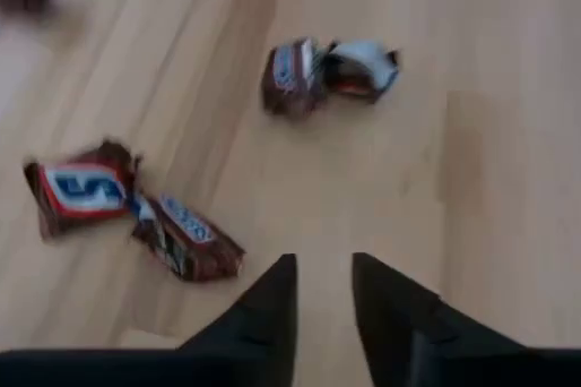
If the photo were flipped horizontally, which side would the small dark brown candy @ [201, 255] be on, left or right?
right
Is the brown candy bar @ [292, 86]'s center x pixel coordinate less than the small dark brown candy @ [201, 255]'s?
no
